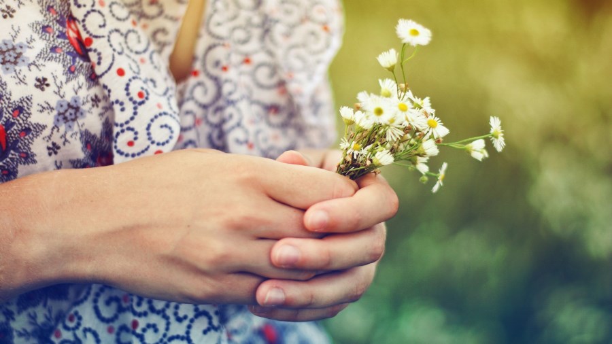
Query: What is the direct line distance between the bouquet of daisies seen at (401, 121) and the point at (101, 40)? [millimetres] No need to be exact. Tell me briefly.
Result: Close to 179 millimeters.
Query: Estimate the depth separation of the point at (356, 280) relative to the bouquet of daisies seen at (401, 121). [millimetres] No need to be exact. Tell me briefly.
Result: Roughly 52 millimeters.
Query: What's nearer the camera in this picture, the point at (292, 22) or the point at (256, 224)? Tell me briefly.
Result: Closer: the point at (256, 224)
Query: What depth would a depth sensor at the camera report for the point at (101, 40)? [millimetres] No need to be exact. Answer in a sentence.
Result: It's about 358 millimeters away.
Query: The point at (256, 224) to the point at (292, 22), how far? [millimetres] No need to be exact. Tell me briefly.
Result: 174 millimeters
